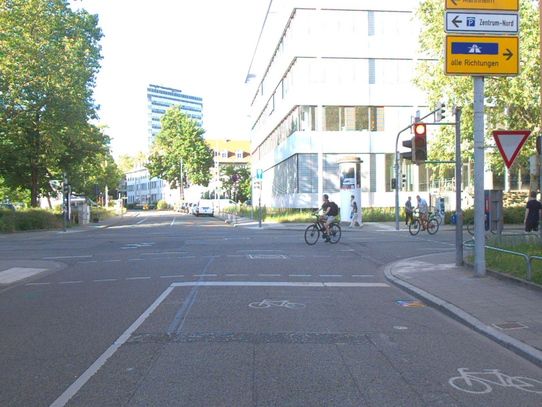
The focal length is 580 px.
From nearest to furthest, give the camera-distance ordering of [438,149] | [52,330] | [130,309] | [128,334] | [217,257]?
[128,334]
[52,330]
[130,309]
[217,257]
[438,149]

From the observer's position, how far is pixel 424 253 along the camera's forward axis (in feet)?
57.3

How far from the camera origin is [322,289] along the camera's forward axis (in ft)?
35.0

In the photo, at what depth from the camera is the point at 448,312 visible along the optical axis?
28.4 feet

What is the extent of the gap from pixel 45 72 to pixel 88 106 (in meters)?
6.45

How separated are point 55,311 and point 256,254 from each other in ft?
28.3

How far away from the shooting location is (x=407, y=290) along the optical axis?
428 inches

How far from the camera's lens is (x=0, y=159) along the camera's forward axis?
4386 centimetres

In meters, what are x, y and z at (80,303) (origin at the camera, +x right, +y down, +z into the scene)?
(-3.15, 1.57, 9.57)

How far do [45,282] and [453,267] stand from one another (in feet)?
29.8

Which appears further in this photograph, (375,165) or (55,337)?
(375,165)

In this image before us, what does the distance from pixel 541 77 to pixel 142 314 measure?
14183 millimetres

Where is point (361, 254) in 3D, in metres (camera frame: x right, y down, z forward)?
(2.75, 1.46, 17.38)

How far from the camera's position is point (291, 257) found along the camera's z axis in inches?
642

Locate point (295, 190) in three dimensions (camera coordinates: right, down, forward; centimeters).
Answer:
(206, -101, 4872)

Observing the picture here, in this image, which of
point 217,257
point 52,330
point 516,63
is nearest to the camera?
point 52,330

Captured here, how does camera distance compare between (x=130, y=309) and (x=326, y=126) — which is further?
(x=326, y=126)

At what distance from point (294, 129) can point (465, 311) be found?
41834 mm

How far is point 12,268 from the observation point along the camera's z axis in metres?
15.1

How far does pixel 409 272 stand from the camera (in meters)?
12.9

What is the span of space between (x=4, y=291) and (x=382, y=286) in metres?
7.45

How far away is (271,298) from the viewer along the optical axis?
31.0 ft

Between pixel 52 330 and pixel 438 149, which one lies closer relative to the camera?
pixel 52 330
